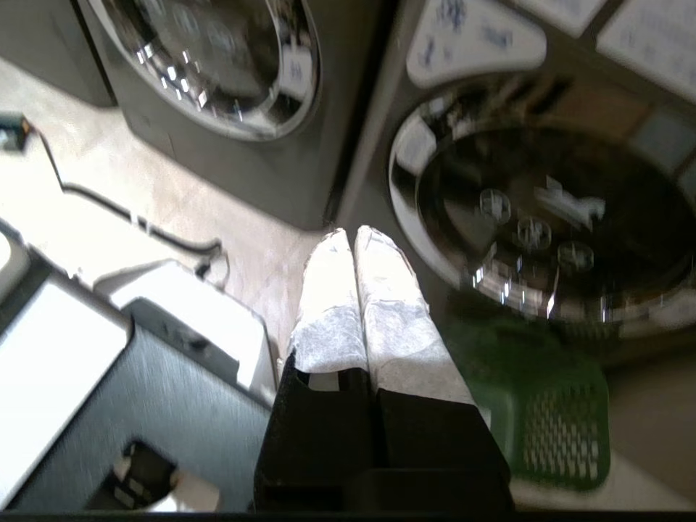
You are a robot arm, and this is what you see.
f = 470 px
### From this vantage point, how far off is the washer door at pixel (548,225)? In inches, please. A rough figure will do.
about 30in

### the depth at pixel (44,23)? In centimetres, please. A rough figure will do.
about 109cm

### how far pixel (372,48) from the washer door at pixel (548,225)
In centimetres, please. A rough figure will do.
about 38cm

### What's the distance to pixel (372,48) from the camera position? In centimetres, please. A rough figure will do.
about 73cm

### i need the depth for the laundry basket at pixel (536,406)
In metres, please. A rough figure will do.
about 1.16m

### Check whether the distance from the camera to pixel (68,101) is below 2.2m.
yes

